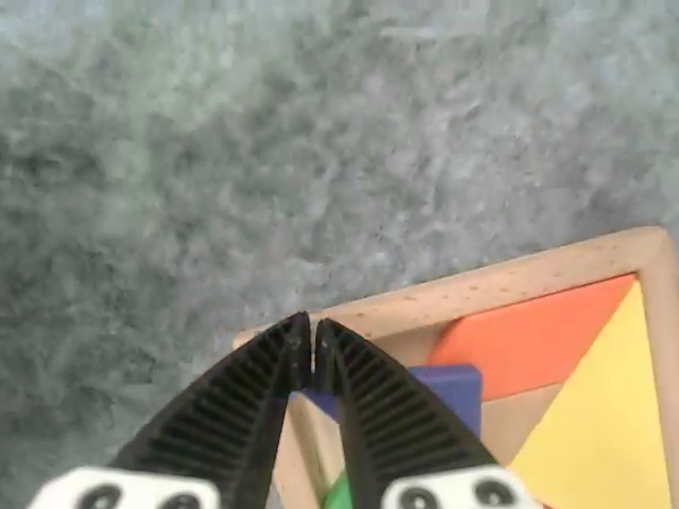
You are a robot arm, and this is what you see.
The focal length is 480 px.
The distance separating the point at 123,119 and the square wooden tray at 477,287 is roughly 0.113 m.
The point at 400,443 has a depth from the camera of 0.087 m.
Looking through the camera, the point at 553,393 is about 0.144 m away.
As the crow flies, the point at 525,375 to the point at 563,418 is 0.018 m.
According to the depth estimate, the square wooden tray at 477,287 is 0.139 m from the camera.
